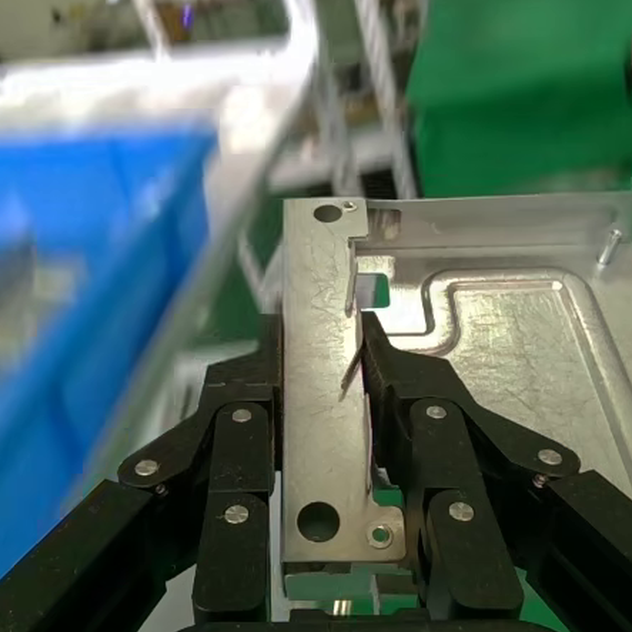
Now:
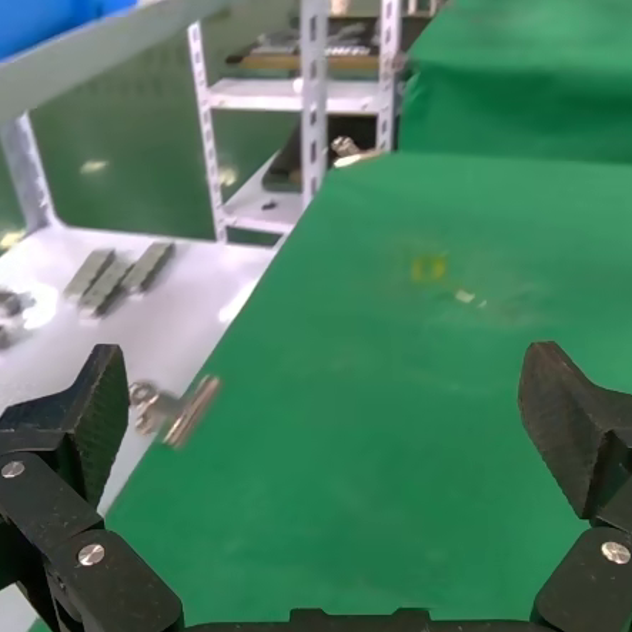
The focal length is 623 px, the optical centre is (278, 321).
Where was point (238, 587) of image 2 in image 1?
out of view
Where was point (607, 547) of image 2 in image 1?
on the gripper
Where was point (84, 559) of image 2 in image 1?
on the gripper
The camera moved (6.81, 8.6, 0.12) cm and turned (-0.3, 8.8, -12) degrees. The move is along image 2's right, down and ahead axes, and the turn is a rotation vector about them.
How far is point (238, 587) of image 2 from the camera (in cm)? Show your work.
Same point in image 1: out of view, so can't triangulate
Estimated depth ≈ 36.2 cm
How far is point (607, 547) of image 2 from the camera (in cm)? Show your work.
Same point in image 1: it moves with the camera, so can't triangulate
Estimated depth ≈ 8.6 cm
